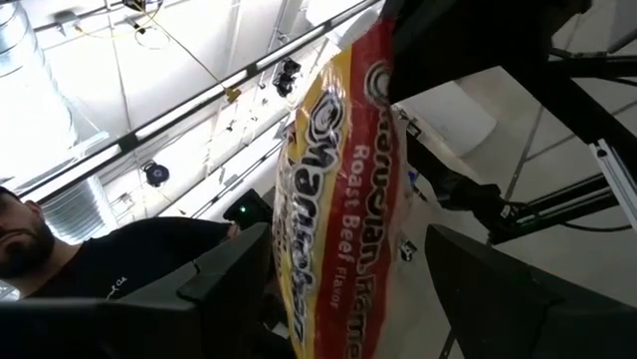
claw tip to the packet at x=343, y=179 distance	2 cm
